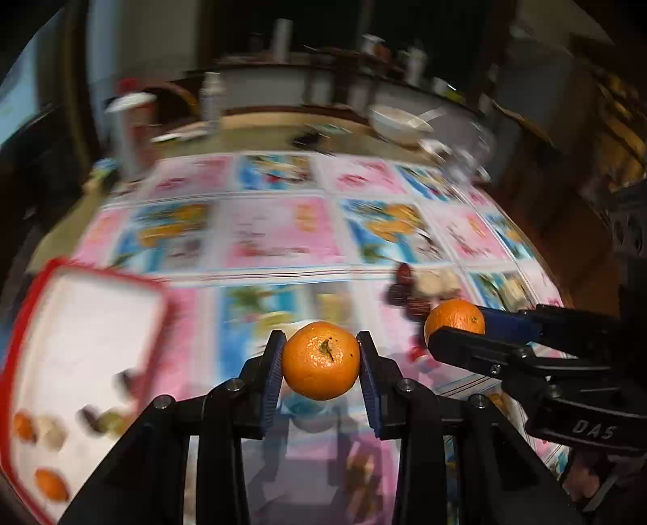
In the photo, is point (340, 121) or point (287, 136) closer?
point (287, 136)

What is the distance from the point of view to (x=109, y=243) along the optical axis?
235mm

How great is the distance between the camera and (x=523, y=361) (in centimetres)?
6.8

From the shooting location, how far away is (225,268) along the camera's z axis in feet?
0.793

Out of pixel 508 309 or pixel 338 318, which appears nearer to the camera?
pixel 338 318

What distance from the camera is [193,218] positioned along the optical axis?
28.2 centimetres

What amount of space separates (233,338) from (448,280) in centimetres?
22.3

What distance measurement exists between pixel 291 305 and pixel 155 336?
0.123 m

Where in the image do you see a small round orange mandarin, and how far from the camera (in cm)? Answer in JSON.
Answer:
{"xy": [320, 360], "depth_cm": 9.2}

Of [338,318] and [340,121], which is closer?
[338,318]

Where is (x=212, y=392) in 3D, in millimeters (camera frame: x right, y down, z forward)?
(-36, 40, 71)

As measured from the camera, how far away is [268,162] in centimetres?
39.6

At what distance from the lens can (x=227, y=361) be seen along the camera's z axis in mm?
184

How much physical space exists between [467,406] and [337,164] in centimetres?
43.1

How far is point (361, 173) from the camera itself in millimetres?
410

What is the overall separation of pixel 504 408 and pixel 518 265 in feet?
0.850

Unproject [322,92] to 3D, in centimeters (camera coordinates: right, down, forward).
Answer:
(0.8, -101.6, 113.7)

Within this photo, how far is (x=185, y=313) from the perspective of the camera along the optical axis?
0.203 metres
